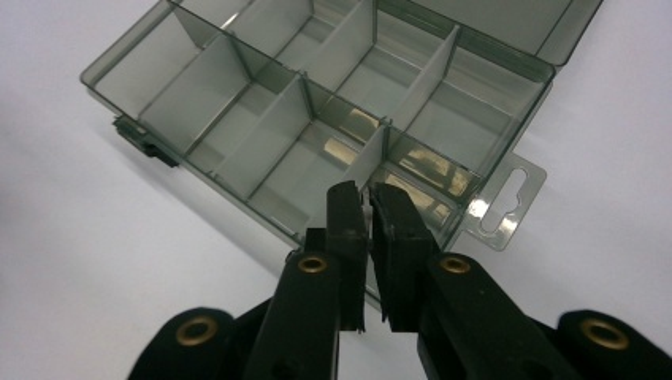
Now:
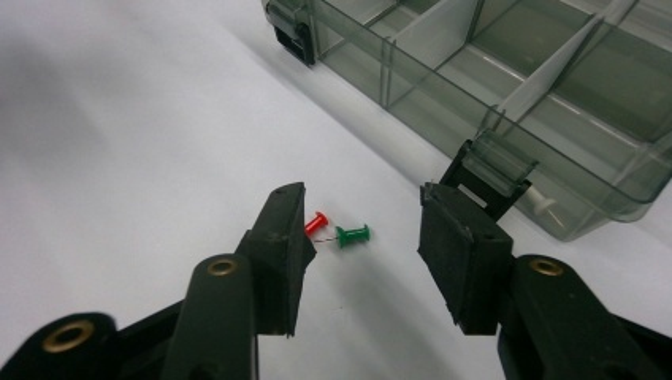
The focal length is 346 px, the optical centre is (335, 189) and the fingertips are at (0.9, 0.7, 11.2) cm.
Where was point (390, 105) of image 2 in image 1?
[249, 197]
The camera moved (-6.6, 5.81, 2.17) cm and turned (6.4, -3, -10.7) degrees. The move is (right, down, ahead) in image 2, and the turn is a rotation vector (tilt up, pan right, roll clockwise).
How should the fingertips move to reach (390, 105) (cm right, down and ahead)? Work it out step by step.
Match in image 1: (249, 197)
Lens distortion: small
With the camera's turn undone = (249, 197) rotated by (-6.4, 3, 10.7) degrees = (264, 221)
Disparity in x = 264 - 390 = -126 px
Pixels from centre = 264 - 335 = -71 px
Depth = (focal length * move right - pixels from centre * move ahead) / disparity = (346 * (-6.6) - (-71) * 2.17) / (-126) = (-2283.6 - (-154.07)) / (-126) = -2129.53 / (-126) = 16.9 cm
Right of the camera = (x - centre x) * depth / focal length = (390 - 335) * 16.9 / 346 = 2.7 cm
Down from the camera = (y - centre y) * depth / focal length = (105 - 189) * 16.9 / 346 = -4.1 cm
Offset = (right, down, depth) - fingertips = (2.7, -4.1, 16.9) - (0.9, 0.7, 11.2) = (1.8, -4.8, 5.7) cm
Would the fingertips close on that exact spot? no
